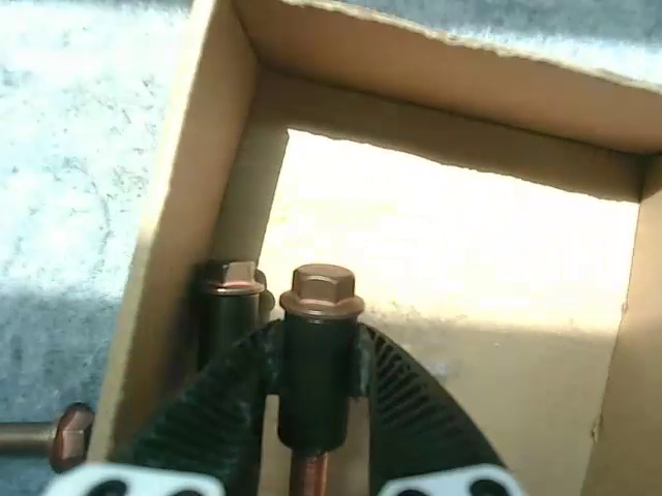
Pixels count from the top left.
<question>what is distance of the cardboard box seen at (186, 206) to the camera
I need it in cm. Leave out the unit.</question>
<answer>11.9</answer>
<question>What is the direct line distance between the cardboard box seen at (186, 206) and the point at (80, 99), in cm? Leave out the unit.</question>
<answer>7.1</answer>
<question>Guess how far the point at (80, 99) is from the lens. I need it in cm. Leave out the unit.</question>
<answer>15.5</answer>
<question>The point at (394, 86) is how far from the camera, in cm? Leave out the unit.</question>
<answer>14.7</answer>
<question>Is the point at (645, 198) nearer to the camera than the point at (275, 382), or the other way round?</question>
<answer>point at (275, 382)</answer>
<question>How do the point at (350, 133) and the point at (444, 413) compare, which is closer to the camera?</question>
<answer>point at (444, 413)</answer>
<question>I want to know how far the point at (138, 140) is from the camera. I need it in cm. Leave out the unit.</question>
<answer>15.5</answer>
